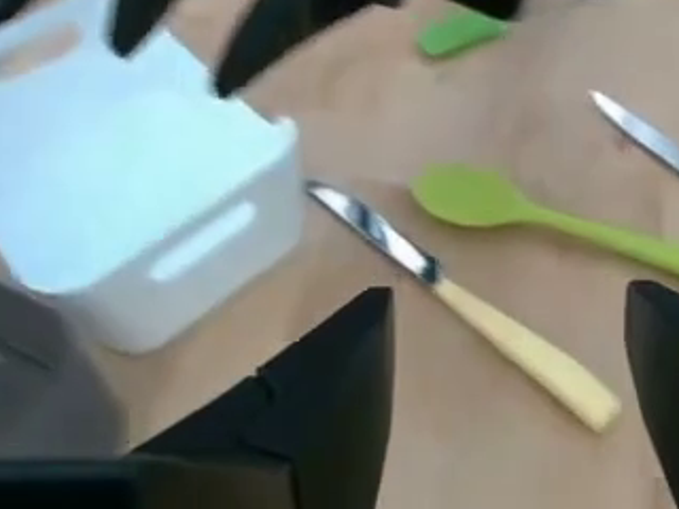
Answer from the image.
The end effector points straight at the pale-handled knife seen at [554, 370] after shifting 4 centimeters right and 14 centimeters down.
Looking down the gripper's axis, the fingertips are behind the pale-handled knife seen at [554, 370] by 18 centimeters.
